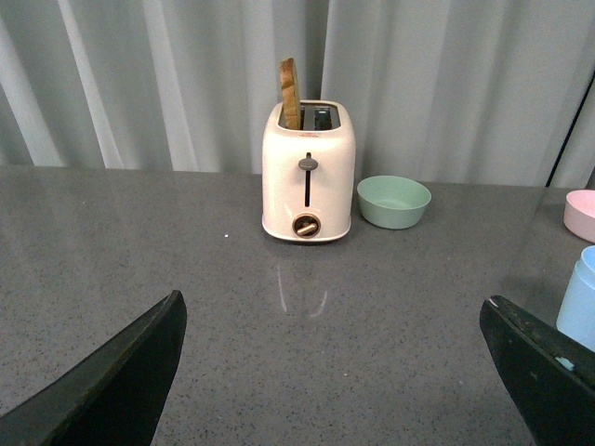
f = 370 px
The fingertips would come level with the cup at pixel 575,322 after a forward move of 21cm.
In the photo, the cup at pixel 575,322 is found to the right of the gripper.
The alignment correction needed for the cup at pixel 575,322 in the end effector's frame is 29cm to the right and 21cm down.
